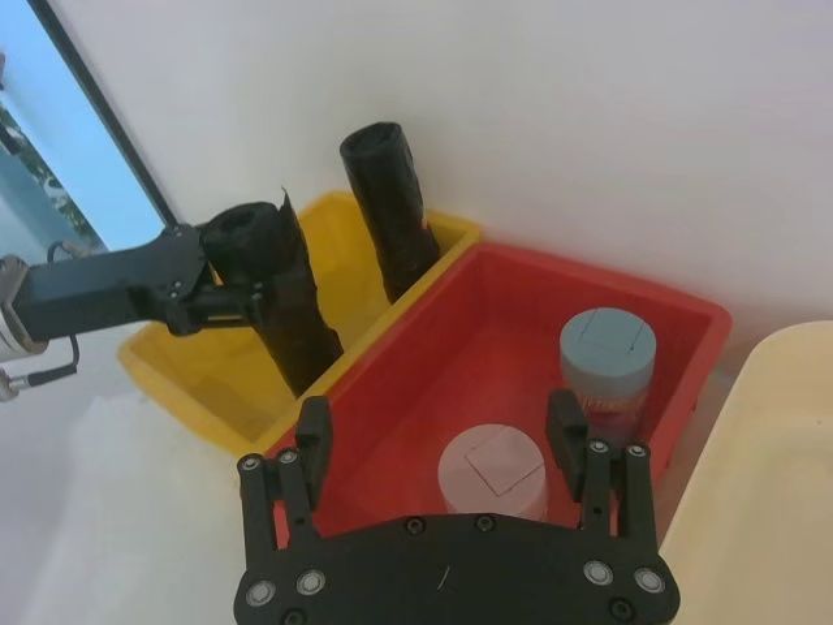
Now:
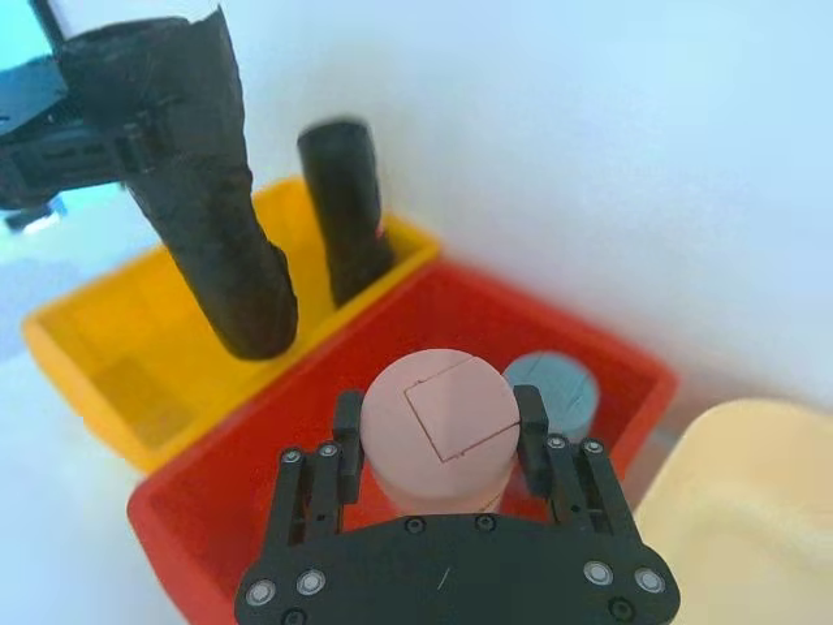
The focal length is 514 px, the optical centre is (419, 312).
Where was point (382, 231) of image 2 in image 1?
[425, 223]
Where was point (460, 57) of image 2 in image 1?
[476, 47]
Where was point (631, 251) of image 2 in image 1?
[668, 200]
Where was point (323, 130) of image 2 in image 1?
[361, 139]
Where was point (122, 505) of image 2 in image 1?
[228, 505]
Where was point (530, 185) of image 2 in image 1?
[560, 154]
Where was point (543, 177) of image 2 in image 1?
[571, 144]
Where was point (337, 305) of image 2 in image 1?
[391, 300]
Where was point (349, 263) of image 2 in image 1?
[399, 257]
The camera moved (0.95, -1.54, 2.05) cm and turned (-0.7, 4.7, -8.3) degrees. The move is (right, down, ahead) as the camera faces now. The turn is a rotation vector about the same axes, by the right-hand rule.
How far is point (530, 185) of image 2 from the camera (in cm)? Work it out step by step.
In image 1: (560, 154)
Lens distortion: small
With the camera's turn undone = (560, 154) rotated by (0.7, -4.7, 8.3) degrees = (537, 169)
Disparity in y = 169 - 185 = -16 px
Pixels from centre = 169 - 312 = -143 px
Depth = (focal length * move down - pixels from centre * move ahead) / disparity = (514 * (-1.54) - (-143) * 2.05) / (-16) = (-791.56 - (-293.15)) / (-16) = -498.41 / (-16) = 31.2 cm
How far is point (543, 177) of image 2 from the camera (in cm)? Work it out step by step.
In image 1: (571, 144)
Lens distortion: small
With the camera's turn undone = (571, 144) rotated by (0.7, -4.7, 8.3) degrees = (549, 161)
Disparity in y = 161 - 177 = -16 px
Pixels from centre = 161 - 312 = -151 px
Depth = (focal length * move down - pixels from centre * move ahead) / disparity = (514 * (-1.54) - (-151) * 2.05) / (-16) = (-791.56 - (-309.55)) / (-16) = -482.01 / (-16) = 30.1 cm
